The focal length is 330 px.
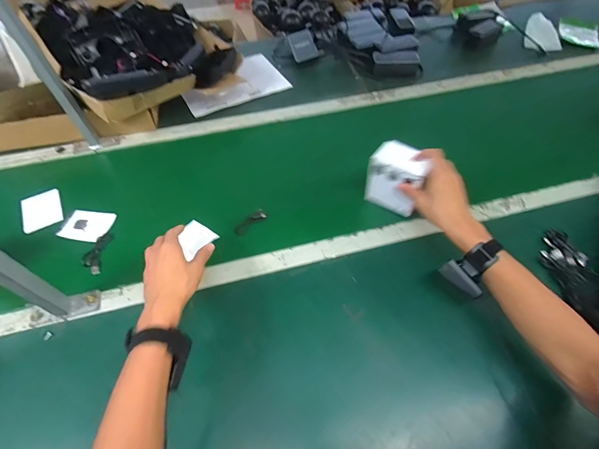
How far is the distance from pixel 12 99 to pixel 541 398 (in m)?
1.128

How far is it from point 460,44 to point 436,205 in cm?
82.9

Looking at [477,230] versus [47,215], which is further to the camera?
[47,215]

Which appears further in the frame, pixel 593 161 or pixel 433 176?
pixel 593 161

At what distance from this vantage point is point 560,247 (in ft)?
1.931

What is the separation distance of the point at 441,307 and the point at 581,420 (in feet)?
0.680

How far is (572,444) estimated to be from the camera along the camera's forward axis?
0.405m

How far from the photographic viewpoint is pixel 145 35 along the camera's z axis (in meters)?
0.882

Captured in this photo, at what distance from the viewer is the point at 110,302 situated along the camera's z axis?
1.834 feet

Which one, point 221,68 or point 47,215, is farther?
point 221,68

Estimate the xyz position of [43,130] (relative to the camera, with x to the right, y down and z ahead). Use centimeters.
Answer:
(-62.6, -23.0, 79.6)

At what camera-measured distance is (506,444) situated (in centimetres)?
42.0

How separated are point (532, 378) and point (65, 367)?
0.689 metres

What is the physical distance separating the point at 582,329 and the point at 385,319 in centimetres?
25.3

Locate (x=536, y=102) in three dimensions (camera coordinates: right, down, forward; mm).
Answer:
(734, -377, 1008)

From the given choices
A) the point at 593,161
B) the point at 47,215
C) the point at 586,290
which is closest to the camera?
the point at 586,290

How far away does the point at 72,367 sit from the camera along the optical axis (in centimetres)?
50.0

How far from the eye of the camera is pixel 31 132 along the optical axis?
0.790 meters

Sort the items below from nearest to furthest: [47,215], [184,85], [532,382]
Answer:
[532,382] < [47,215] < [184,85]

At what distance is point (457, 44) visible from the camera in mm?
1080

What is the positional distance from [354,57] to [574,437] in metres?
0.969

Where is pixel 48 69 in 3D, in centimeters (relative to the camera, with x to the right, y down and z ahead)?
(-50.5, -31.3, 65.7)

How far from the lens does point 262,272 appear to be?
0.594 meters
